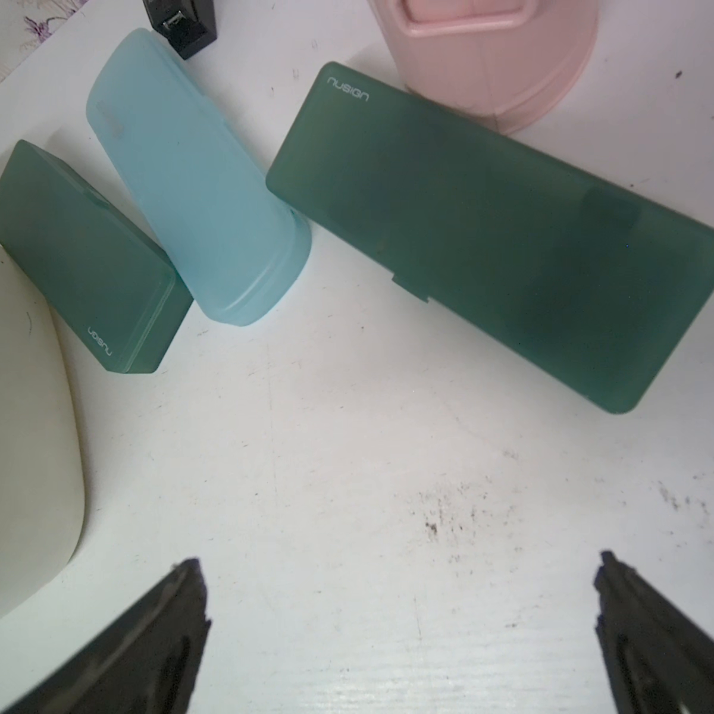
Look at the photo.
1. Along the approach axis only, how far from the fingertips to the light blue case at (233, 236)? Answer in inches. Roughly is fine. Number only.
6
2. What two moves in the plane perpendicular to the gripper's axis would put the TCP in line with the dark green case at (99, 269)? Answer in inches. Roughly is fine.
7 left, then 1 up
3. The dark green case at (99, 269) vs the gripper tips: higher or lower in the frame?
Higher.
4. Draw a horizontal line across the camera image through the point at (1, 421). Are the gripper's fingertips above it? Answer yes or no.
No.
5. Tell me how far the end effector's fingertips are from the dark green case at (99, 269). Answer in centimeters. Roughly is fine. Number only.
25
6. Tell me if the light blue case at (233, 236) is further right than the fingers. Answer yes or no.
No.
